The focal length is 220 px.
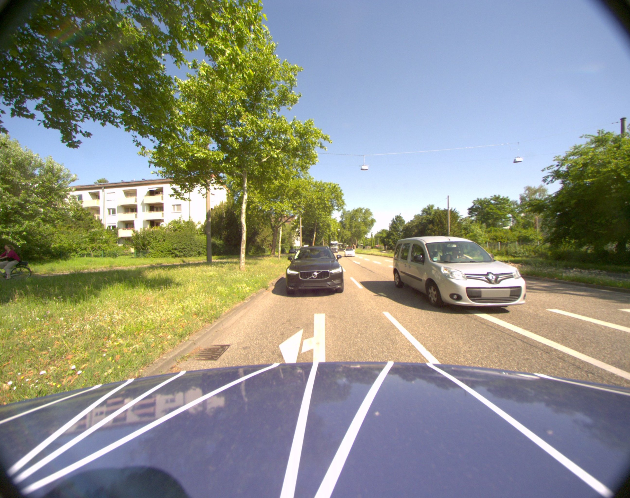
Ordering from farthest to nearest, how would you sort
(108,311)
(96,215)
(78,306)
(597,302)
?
1. (96,215)
2. (597,302)
3. (78,306)
4. (108,311)

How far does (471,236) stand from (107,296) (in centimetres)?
4183

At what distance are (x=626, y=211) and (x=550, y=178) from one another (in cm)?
622

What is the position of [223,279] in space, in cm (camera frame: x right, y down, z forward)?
(-447, 132, 1068)

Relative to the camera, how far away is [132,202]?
1477 inches

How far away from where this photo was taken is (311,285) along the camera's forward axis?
272 inches

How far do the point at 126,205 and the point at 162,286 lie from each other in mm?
42381

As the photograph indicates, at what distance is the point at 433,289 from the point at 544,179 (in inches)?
839

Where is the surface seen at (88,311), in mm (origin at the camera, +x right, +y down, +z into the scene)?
(-5330, 1408, 5182)

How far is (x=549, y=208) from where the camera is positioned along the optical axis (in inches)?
613

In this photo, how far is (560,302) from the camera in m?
6.04

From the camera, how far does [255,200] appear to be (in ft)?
68.0

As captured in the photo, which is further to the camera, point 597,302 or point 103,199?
point 103,199

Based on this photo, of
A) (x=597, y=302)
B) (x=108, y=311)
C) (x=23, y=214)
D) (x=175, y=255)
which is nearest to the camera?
(x=108, y=311)

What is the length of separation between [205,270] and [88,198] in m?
45.6

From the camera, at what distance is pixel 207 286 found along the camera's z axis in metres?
8.53

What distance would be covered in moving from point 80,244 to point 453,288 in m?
30.1

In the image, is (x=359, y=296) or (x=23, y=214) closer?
(x=359, y=296)

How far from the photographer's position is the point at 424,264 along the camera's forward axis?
5.79m

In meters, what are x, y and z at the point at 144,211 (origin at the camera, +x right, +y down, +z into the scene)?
(-29.45, -6.75, 37.88)

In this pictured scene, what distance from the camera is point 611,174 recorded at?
12537 millimetres

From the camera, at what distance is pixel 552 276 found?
864 centimetres

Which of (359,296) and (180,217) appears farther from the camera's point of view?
(180,217)
